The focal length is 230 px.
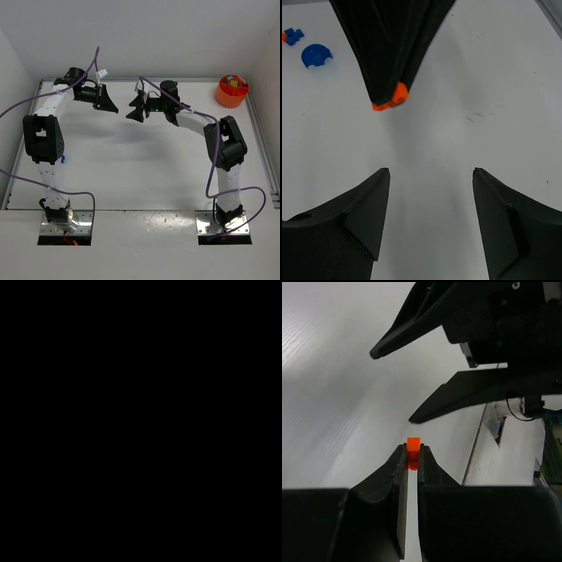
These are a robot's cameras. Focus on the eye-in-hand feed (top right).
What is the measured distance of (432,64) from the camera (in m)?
0.415

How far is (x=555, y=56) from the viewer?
0.422m

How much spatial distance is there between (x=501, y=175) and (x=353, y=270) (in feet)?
0.840

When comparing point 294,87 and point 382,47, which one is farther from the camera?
point 294,87

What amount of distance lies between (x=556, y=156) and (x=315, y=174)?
33.7 cm

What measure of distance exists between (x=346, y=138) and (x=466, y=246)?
0.221 m

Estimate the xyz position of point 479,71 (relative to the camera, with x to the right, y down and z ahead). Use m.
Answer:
(0.103, -0.122, 0.405)

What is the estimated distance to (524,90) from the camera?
15.02 inches

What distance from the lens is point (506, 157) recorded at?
321 mm

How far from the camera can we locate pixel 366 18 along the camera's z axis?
13.5 cm

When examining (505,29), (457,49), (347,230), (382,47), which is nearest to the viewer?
(347,230)

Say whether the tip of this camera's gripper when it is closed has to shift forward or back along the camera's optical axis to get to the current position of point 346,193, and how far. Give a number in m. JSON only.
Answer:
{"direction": "back", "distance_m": 0.044}

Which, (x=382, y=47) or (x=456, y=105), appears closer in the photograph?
(x=382, y=47)

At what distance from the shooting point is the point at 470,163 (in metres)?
0.317

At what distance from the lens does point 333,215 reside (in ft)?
0.258

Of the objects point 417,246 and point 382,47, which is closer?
point 382,47

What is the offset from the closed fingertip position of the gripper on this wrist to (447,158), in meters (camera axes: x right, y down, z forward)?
(0.030, 0.003, 0.173)

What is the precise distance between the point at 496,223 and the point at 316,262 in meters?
0.073

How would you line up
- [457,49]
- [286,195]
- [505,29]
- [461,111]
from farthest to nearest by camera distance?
[505,29], [457,49], [461,111], [286,195]

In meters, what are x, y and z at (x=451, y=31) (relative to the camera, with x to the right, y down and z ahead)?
(0.058, -0.218, 0.461)

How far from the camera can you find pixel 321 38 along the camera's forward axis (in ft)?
1.499

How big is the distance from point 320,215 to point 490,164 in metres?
0.269

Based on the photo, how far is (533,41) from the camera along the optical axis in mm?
444

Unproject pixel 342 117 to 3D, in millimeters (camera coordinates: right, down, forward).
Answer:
(-122, -35, 361)

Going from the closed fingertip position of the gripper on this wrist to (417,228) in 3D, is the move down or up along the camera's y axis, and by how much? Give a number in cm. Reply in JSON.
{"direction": "down", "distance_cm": 8.4}

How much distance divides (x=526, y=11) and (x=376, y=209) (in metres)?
0.552

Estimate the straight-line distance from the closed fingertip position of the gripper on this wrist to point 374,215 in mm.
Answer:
45
